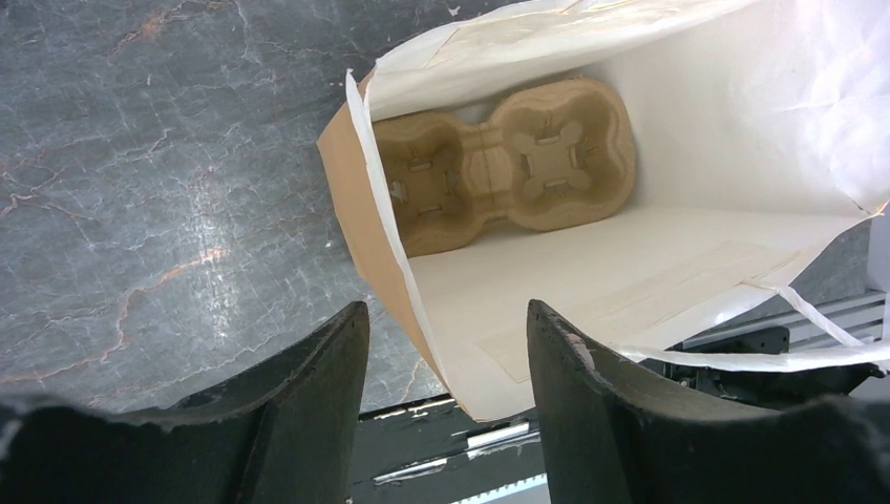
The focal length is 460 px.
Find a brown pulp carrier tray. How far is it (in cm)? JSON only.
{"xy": [535, 168], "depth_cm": 35.6}
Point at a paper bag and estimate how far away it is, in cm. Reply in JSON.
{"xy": [749, 79], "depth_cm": 24.0}
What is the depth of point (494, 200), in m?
0.350
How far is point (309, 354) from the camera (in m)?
0.098
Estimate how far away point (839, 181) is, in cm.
21.7
